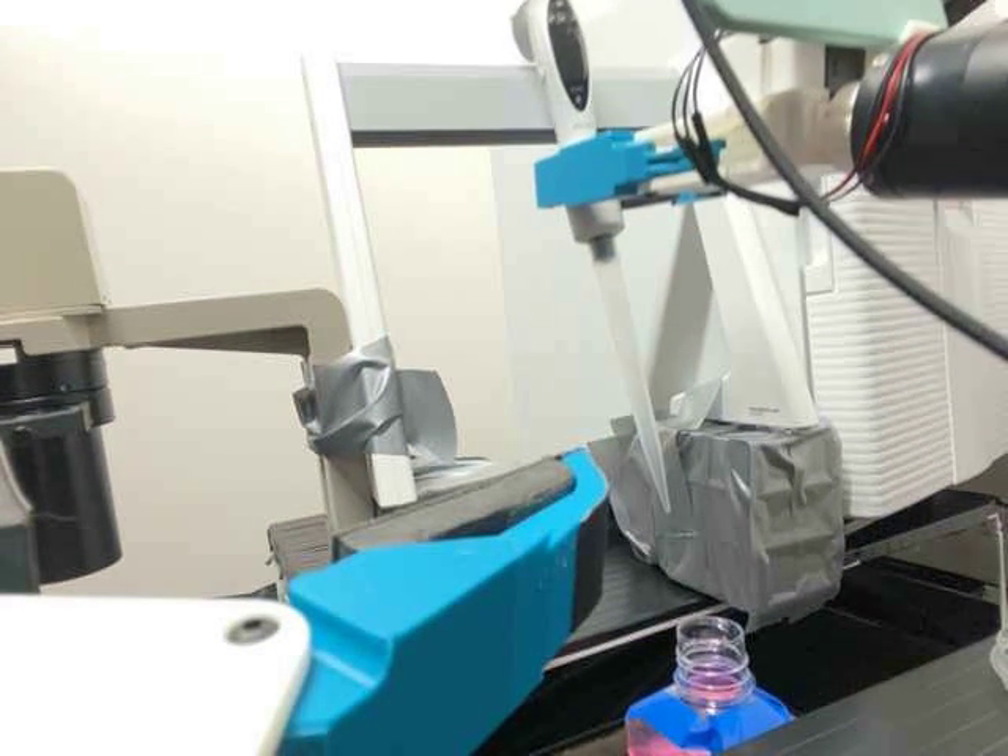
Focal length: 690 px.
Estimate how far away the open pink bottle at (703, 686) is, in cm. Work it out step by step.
True size ≈ 7.4 cm
Edges: (626, 722), (748, 666)
Size in pixels = √((748 - 626)² + (722 - 666)²) = 134 px
Distance = focal length × true size / size in pixels = 690 × 7.4 / 134 = 38.1 cm
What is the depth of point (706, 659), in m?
0.36
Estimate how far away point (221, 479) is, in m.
1.11
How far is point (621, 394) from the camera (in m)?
0.64
